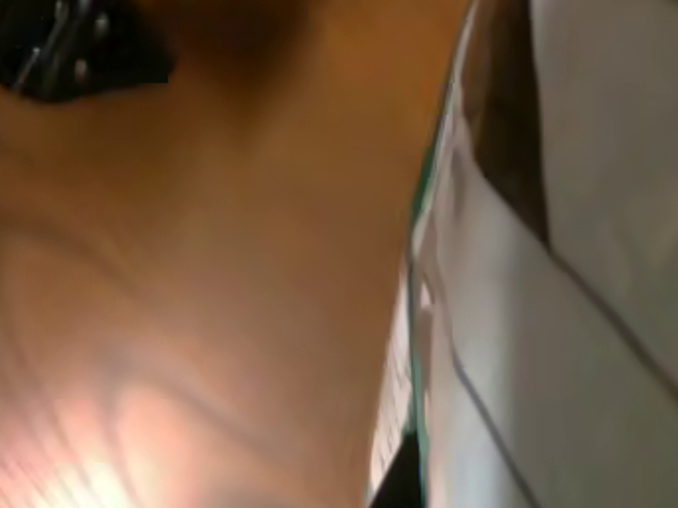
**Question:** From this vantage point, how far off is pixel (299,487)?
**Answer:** 36.0 cm

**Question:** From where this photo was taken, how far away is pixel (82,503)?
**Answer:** 37.0 cm

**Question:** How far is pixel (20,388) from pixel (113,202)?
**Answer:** 11.4 cm

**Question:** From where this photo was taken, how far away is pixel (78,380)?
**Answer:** 38.5 cm

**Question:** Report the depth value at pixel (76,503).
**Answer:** 37.0 cm

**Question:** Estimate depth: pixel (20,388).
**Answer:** 38.6 cm

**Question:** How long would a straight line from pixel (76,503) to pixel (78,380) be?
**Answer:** 6.5 cm

